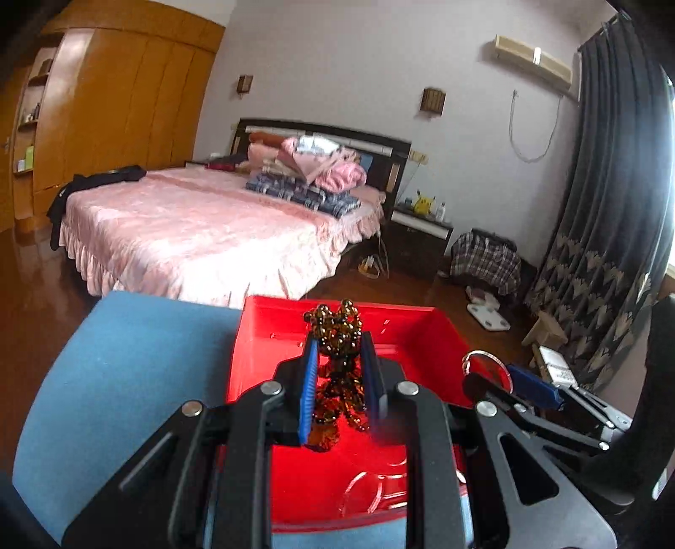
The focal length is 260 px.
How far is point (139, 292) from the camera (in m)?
0.506
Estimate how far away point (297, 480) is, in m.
0.162
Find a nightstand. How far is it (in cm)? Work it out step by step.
Position in the image: (416, 241)
Edges: (402, 271), (424, 215)
Span in pixels = sqrt((424 - 402)^2 + (271 - 215)^2) = 60 px
Physical span: about 46.4 cm
Depth = focal length * physical span / span in pixels = 260 * 46.4 / 60 = 201.1 cm
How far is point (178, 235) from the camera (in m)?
0.605
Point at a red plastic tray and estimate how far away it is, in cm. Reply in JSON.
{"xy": [352, 485], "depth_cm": 16.6}
